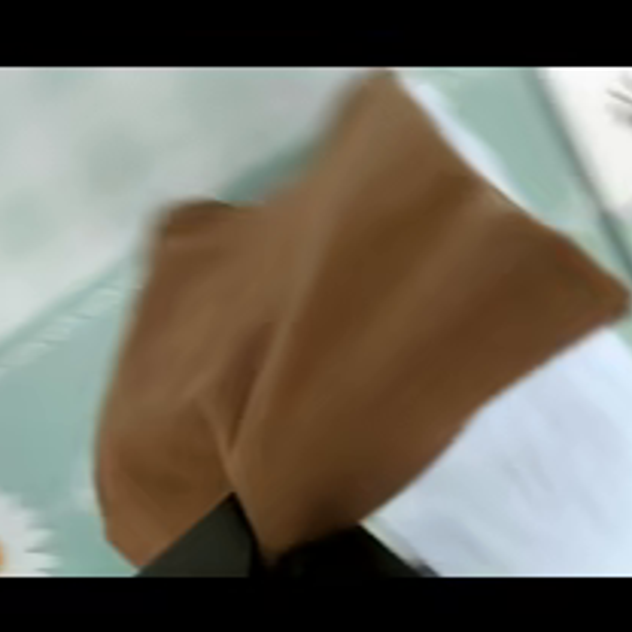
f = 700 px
**the camera and the spot at (487, 92) more than 95 cm apart? Return JSON.**
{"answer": false}

**How much distance separates the camera from the spot at (25, 290) (centimetres)? Return JSON.**
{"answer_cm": 52.6}

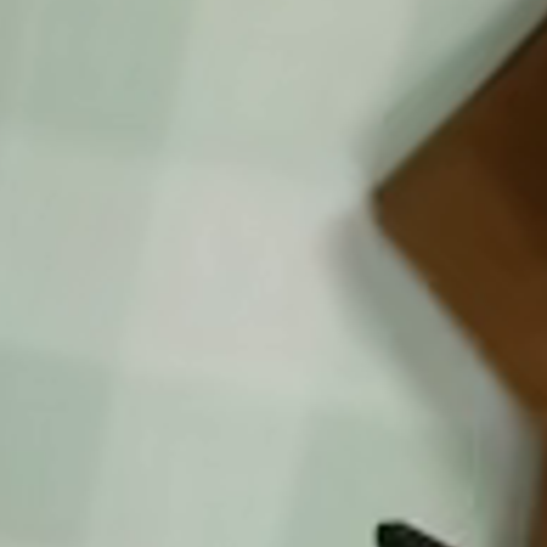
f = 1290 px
**the camera and the spot at (87, 420) more than 60 cm apart? Return JSON.**
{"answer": false}

**How much distance separates the camera from the spot at (369, 256) (centimetres)? Return JSON.**
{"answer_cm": 27.6}

